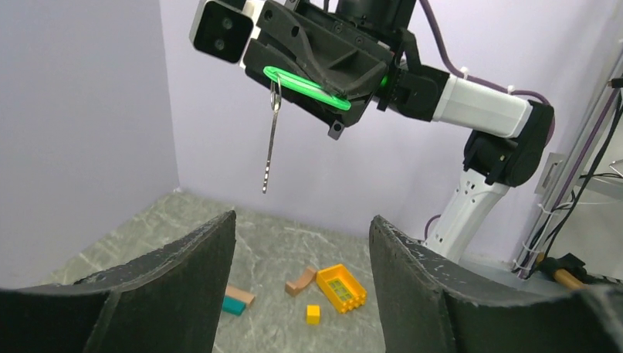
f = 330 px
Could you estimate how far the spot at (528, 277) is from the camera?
80.5 cm
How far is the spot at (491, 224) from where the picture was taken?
82.8 cm
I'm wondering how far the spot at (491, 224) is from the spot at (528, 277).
15.5 cm
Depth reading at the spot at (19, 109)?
59.3 cm
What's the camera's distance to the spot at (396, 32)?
31.8 cm
